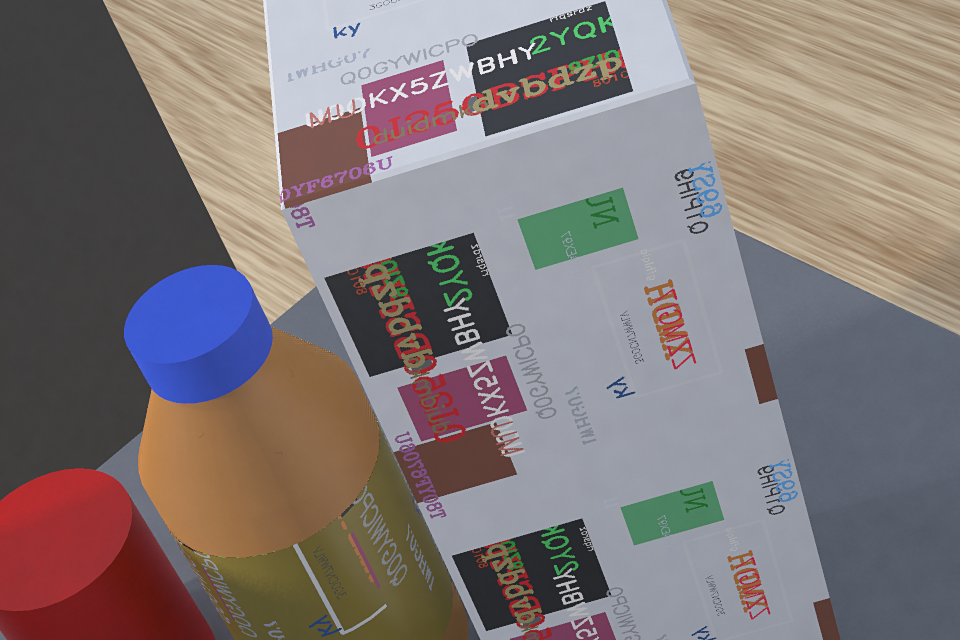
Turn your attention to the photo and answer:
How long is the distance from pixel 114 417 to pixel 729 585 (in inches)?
25.55

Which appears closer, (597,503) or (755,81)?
(597,503)

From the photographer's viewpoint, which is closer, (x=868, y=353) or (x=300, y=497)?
(x=300, y=497)

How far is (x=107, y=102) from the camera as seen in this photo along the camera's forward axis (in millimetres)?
949

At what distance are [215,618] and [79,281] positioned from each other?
0.454 meters

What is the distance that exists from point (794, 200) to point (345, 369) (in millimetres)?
1097

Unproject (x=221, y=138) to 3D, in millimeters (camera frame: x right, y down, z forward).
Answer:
(-228, -160, 1791)

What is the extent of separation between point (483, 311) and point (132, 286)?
2.174 ft

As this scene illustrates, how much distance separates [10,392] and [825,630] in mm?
619

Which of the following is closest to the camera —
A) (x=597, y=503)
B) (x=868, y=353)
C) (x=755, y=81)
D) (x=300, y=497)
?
(x=597, y=503)

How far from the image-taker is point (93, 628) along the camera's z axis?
499mm

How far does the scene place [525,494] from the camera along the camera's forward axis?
1.296 ft

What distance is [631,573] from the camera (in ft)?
1.362

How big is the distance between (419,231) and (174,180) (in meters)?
0.663

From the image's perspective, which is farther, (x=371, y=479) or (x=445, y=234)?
(x=371, y=479)

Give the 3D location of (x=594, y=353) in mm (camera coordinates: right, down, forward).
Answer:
(21, 6, 372)

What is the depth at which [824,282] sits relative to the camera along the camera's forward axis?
1.896 feet

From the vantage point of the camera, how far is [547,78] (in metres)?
0.344

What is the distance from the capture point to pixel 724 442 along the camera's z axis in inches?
15.45

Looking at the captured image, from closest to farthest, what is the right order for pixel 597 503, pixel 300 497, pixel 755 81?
pixel 597 503
pixel 300 497
pixel 755 81

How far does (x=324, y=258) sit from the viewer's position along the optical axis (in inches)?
13.73

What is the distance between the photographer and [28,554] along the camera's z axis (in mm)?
504

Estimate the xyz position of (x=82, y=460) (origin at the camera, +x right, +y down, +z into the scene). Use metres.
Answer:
(-0.201, 0.071, 1.023)
